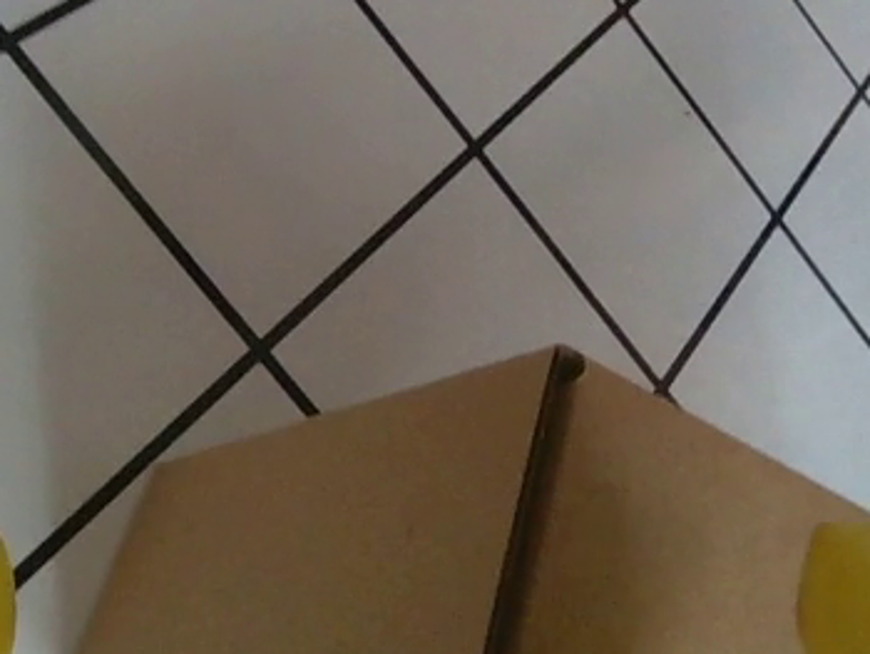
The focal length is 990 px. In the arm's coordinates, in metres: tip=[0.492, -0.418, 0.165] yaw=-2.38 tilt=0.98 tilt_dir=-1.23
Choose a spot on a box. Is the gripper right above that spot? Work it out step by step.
Box: at (505, 583)
Where the gripper would land: (42, 596)
Gap right in the picture: about 0.022 m
Gap up in the picture: about 0.000 m
Picture right, in the arm's axes = (cos(yaw), sin(yaw)) = (cos(-2.38), sin(-2.38)) = (-0.724, -0.690)
Picture up, in the arm's axes = (-sin(yaw), cos(yaw)) = (0.690, -0.724)
Move = gap right * picture right + gap up * picture up = 0.022 * (-0.724, -0.690) + 0.000 * (0.690, -0.724) = (-0.016, -0.015) m
Goal = tip + move = (0.492, -0.418) + (-0.016, -0.015) = (0.476, -0.433) m
Distance to move = sqrt((-0.016)^2 + (-0.015)^2) = 0.022 m
Lined up (within 0.02 m)? 0.022 >= 0.02, so no
